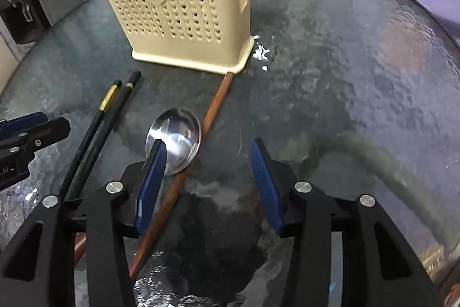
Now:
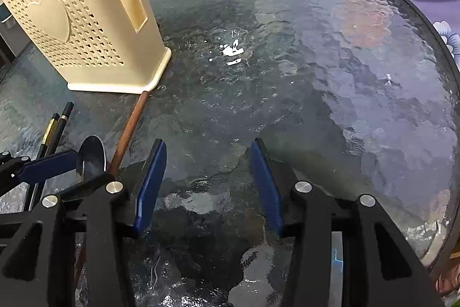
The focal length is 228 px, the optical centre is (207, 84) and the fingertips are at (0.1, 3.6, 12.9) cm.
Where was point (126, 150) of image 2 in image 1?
[212, 127]
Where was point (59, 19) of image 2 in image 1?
out of view
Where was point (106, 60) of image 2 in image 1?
[201, 33]
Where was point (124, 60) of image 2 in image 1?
[223, 37]
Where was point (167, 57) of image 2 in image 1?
[251, 45]
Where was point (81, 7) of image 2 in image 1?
out of view
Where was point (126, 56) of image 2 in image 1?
[227, 33]
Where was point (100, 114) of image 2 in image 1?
[173, 88]
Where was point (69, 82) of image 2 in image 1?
[136, 51]
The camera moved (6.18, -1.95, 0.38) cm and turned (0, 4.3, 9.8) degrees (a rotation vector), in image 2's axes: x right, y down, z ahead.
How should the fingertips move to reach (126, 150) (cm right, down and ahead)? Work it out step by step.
Match in image 1: (212, 127)
Lens distortion: too large to triangulate
Estimated depth ≈ 17.2 cm
Right of the camera ≈ -6.7 cm
Down from the camera ≈ 5.4 cm
Offset = (right, down, depth) − fingertips = (-6.7, 5.4, 17.2) − (0.1, 3.6, 12.9) = (-6.8, 1.8, 4.3) cm
Between the fingers? no
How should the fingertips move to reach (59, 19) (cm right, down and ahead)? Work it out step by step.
Match in image 1: out of view, so can't triangulate
Estimated depth ≈ 15.4 cm
Right of the camera ≈ -12.4 cm
Down from the camera ≈ -5.4 cm
Offset = (right, down, depth) − fingertips = (-12.4, -5.4, 15.4) − (0.1, 3.6, 12.9) = (-12.5, -9.0, 2.5) cm
Between the fingers? no
